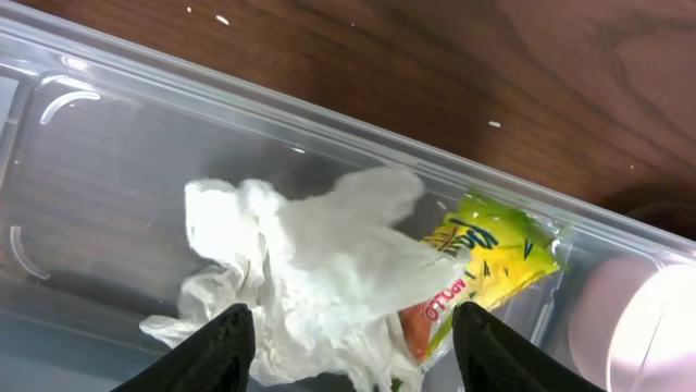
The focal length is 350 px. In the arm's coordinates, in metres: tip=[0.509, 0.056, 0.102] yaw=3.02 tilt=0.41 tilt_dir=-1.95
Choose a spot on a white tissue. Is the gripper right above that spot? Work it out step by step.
White tissue: at (324, 271)
Where the gripper would land: (334, 269)
Offset right in the image ≈ -0.005 m
Offset up in the image ≈ -0.002 m
Image right, in the arm's axes = (cos(yaw), sin(yaw)) = (cos(3.02), sin(3.02)) = (-0.993, 0.121)
Image up, in the arm's axes = (-sin(yaw), cos(yaw)) = (-0.121, -0.993)
Move = offset right × image right + offset up × image up = -0.005 × (-0.993, 0.121) + (-0.002) × (-0.121, -0.993) = (0.005, 0.001) m
Goal = tip + move = (0.509, 0.056) + (0.005, 0.001) = (0.514, 0.057) m
Length of the move = √(0.005² + 0.001²) = 0.005 m
Lined up (within 0.02 m)? 0.005 < 0.02, so yes
